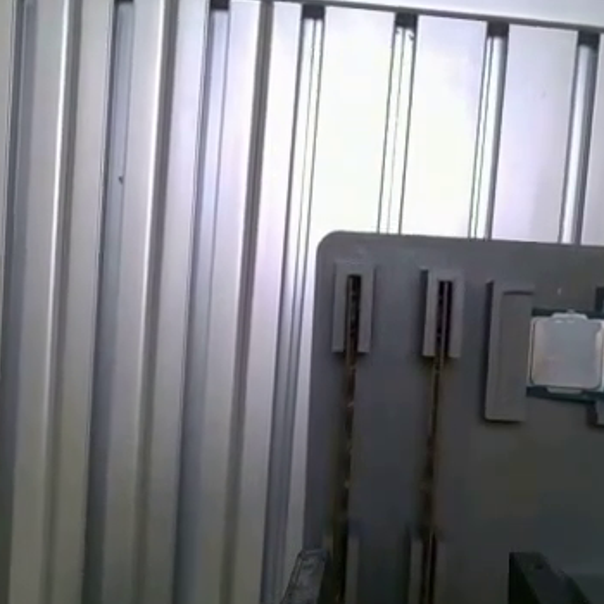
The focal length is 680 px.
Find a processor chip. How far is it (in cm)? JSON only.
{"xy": [572, 342], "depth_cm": 28.1}
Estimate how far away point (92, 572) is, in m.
0.30
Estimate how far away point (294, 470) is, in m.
0.29
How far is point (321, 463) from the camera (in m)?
0.29
